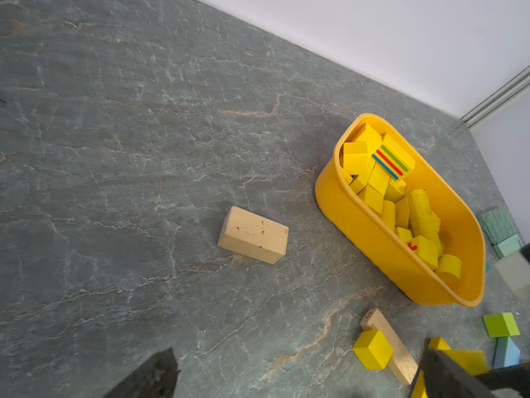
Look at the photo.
the yellow cube at column 372, row 349 grasp width: 3.4 centimeters
the yellow cube at column 372, row 349 distance from lens: 24.9 centimeters
the small yellow block at column 448, row 270 distance to camera: 32.3 centimeters
